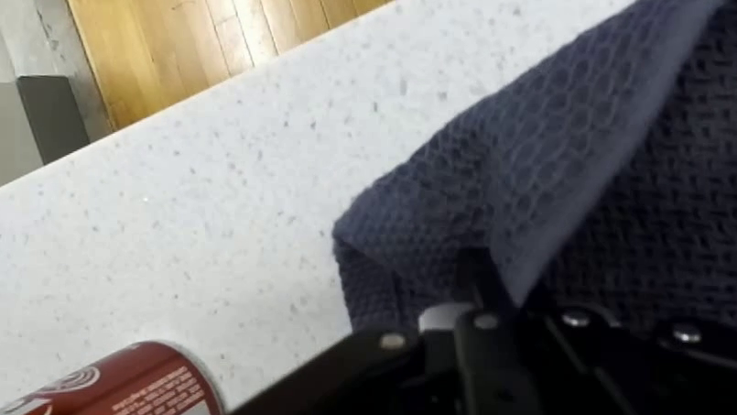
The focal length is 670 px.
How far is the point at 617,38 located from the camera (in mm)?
149

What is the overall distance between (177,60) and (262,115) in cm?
122.1

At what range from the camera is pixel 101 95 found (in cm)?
146.5

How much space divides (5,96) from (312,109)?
139.2 cm

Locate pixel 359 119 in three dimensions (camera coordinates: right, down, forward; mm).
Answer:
(-3, -26, 198)

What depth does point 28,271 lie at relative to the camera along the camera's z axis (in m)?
0.287

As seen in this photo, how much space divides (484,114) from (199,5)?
4.097ft

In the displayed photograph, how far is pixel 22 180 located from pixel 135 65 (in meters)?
1.214

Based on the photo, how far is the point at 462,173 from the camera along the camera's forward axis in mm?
170

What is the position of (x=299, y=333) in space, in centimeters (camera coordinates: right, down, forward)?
(-2.3, 4.3, 22.4)

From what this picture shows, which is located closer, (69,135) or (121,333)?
(121,333)

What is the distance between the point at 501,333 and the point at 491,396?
21mm

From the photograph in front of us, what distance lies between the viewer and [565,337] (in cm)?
11.8

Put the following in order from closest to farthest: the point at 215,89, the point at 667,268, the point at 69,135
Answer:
1. the point at 667,268
2. the point at 215,89
3. the point at 69,135

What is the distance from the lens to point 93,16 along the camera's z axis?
1432mm

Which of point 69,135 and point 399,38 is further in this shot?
point 69,135

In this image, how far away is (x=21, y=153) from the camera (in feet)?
4.488

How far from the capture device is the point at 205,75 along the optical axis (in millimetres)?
1328

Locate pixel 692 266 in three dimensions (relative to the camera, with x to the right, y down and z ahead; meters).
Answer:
(0.078, 0.014, 0.160)

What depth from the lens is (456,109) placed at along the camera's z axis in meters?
0.183

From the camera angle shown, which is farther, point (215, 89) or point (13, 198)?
point (13, 198)

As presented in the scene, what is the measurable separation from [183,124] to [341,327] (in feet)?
0.289

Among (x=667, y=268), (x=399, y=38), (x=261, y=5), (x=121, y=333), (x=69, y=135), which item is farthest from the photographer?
(x=69, y=135)
